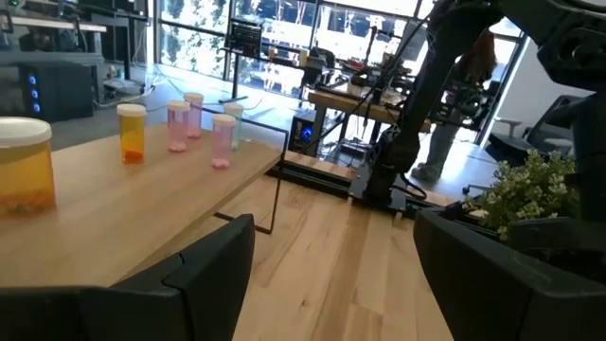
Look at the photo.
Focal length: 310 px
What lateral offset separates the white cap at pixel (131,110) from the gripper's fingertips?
left: 19.5 centimetres

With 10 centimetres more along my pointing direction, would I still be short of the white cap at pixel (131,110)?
yes

